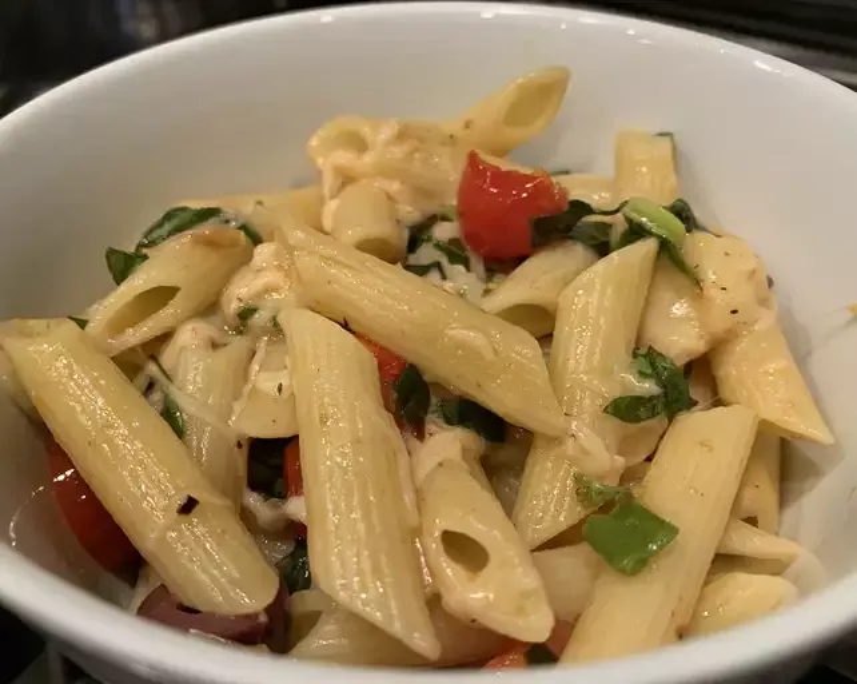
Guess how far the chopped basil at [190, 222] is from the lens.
About 27.5 cm
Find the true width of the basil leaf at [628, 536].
About 1.3 cm
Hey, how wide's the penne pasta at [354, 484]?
About 1.3 cm
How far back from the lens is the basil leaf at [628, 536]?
About 21.8 cm
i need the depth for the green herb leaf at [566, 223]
About 26.4 cm
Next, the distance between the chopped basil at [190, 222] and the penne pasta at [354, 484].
About 7.4 cm
